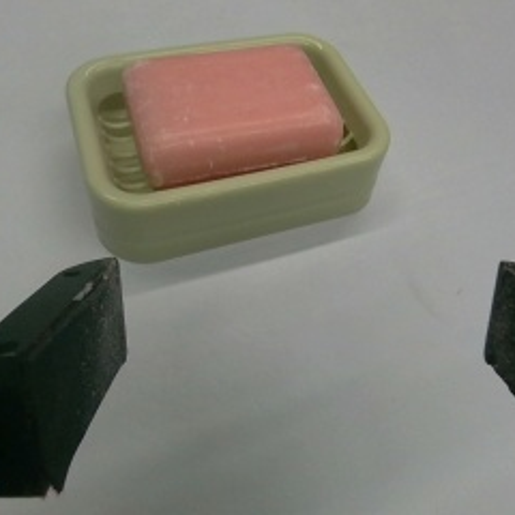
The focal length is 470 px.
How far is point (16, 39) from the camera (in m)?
0.24
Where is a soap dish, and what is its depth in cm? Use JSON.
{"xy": [157, 224], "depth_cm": 16.8}
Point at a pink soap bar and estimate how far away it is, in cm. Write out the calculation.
Location: (232, 108)
Edges: (134, 128), (326, 90)
Apparent size = sqrt((326 - 134)**2 + (128 - 90)**2) = 196 px
Actual size ~ 7.4 cm
Depth = focal length * actual size / apparent size = 470 * 7.4 / 196 = 17.7 cm
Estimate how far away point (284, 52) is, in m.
0.19
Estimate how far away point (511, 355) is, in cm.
8.8
